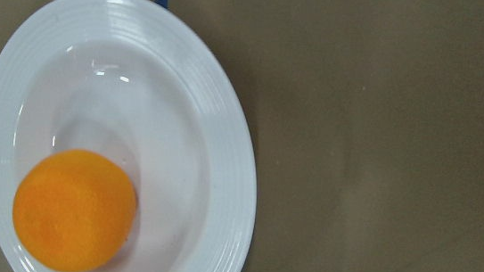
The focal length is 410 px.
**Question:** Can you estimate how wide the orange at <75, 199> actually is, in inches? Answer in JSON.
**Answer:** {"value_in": 2.8}

